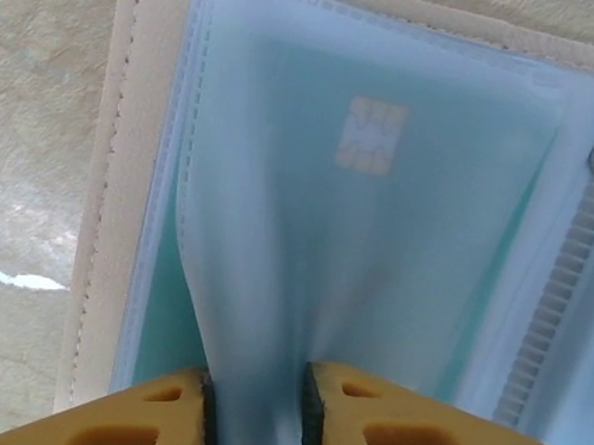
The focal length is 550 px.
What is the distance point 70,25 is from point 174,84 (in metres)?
0.021

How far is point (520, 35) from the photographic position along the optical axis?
88 millimetres

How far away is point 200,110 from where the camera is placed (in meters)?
0.089

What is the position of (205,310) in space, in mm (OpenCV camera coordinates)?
(-15, 15, 94)

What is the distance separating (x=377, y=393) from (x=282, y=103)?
4.6 centimetres

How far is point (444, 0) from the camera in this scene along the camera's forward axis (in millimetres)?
87

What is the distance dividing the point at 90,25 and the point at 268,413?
0.073 metres

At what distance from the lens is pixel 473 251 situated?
0.096 meters

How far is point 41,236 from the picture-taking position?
100 mm

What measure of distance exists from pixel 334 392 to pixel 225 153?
40 millimetres

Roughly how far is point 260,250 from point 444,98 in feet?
0.125

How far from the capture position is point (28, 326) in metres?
0.105

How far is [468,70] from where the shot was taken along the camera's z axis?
0.283ft

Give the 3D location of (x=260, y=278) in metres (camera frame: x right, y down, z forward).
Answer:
(-0.006, 0.009, 0.092)

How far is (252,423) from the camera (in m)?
0.095

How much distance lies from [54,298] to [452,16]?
0.285 ft

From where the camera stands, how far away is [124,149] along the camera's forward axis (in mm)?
95

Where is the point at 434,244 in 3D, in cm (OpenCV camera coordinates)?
(2.3, 0.4, 9.6)
